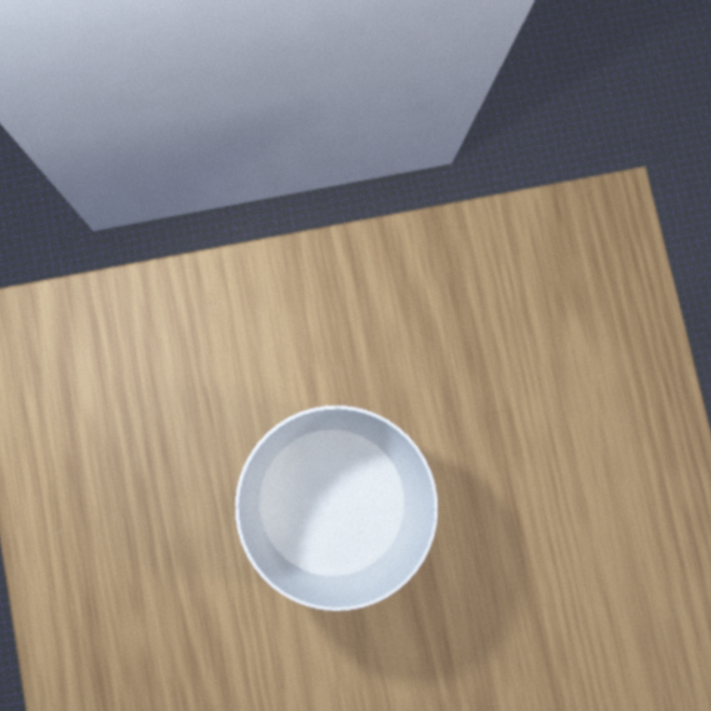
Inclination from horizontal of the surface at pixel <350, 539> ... 0 degrees
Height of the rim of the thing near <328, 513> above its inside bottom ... 0.10 metres
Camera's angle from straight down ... 8 degrees
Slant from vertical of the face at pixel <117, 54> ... 0 degrees
